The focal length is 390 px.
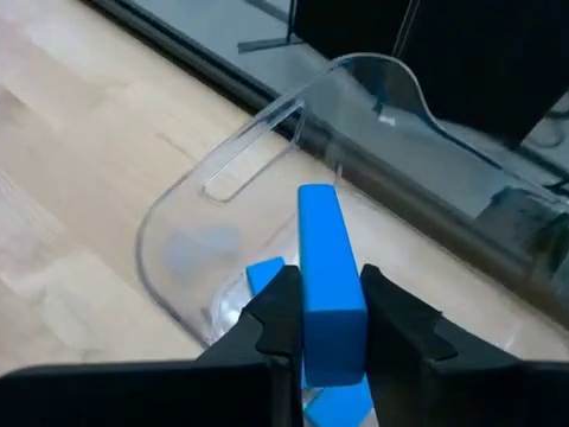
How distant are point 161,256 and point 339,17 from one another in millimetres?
1366

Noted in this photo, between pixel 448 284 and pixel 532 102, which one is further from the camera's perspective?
pixel 532 102

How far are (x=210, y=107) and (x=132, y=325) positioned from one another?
7.08 inches

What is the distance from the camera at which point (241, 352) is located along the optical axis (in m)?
0.061

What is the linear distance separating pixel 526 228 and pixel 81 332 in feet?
0.954

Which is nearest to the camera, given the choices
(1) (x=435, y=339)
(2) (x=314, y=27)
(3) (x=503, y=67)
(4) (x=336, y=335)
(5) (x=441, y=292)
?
(1) (x=435, y=339)

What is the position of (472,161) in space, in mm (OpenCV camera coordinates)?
(141, -39, 283)

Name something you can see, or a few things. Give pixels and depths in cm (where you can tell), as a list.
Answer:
- clear plastic bin [270,131]
- long blue block [324,267]: 9.8 cm

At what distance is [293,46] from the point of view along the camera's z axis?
1625 mm

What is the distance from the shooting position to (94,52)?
34.2 cm

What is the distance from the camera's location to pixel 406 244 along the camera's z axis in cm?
26.7

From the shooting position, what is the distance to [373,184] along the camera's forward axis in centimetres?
27.6

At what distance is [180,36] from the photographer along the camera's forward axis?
0.330 m

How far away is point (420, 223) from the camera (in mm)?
268

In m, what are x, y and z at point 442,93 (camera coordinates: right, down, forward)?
(0.553, -0.420, 1.320)

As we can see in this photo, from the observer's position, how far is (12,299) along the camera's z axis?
0.768 feet

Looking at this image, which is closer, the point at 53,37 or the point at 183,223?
the point at 183,223

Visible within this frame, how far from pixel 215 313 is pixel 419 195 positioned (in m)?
0.159
